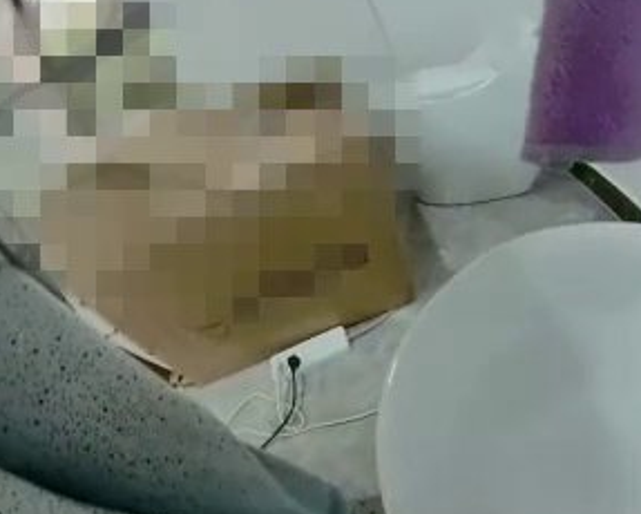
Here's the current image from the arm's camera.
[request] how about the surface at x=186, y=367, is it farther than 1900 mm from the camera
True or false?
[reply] false
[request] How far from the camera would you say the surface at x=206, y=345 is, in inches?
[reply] approx. 36.1 in
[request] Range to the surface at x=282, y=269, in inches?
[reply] approx. 32.0 in
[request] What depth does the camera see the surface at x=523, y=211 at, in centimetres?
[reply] approx. 107.6 cm
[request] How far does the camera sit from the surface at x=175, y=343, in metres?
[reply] approx. 0.905 m
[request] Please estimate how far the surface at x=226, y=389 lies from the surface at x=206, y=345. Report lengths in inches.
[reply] approx. 5.8 in
